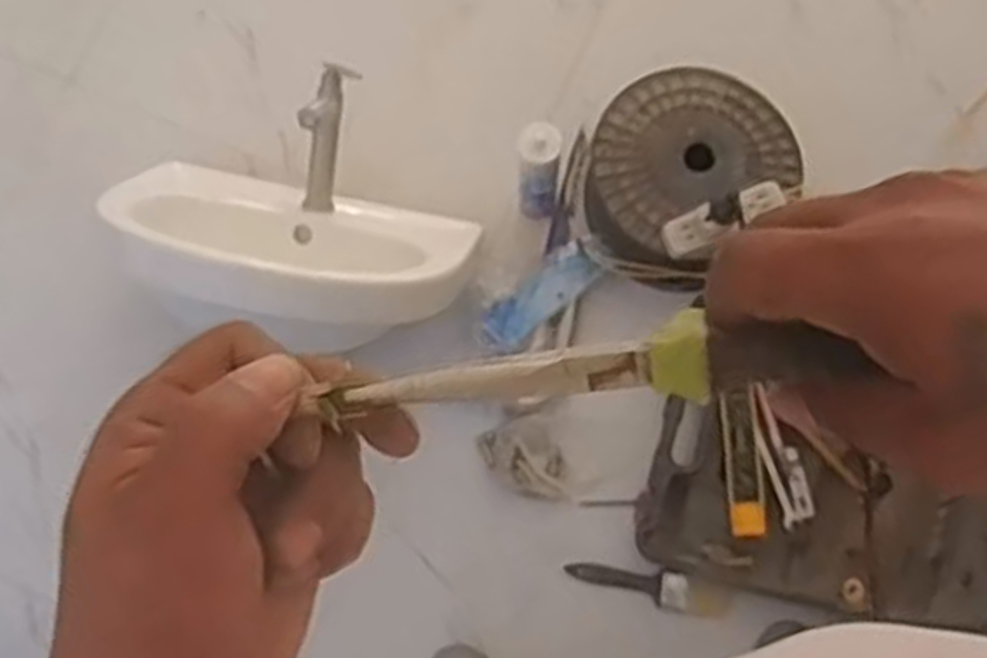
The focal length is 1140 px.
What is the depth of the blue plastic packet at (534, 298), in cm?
139.0
